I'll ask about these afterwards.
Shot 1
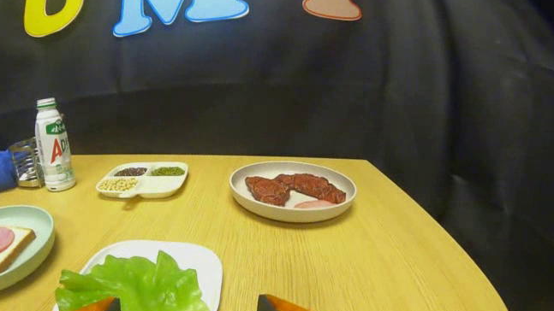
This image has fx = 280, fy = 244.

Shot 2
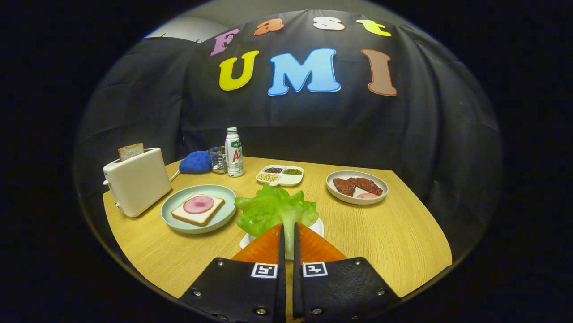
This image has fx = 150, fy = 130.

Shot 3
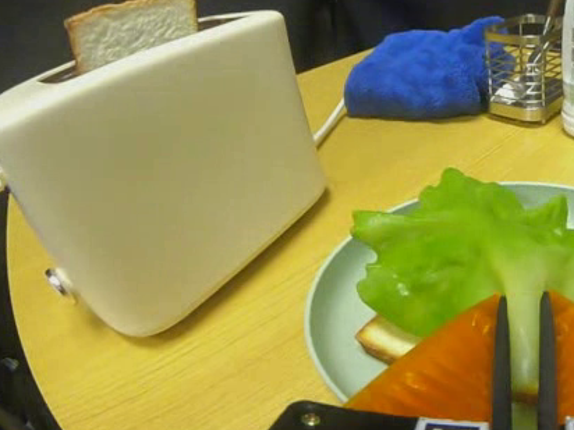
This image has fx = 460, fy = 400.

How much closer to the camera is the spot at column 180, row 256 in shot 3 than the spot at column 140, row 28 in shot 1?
315 millimetres.
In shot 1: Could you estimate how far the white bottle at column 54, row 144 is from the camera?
Roughly 399 millimetres.
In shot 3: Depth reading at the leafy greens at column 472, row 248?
Roughly 165 millimetres.
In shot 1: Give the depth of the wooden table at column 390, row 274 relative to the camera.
Roughly 262 millimetres.
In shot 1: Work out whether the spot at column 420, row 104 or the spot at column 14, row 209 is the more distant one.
The spot at column 420, row 104.
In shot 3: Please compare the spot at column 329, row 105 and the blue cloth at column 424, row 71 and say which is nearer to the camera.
The blue cloth at column 424, row 71.
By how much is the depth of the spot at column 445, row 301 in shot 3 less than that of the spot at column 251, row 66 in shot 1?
466 millimetres.
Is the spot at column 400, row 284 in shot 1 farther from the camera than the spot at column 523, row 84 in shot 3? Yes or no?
No.
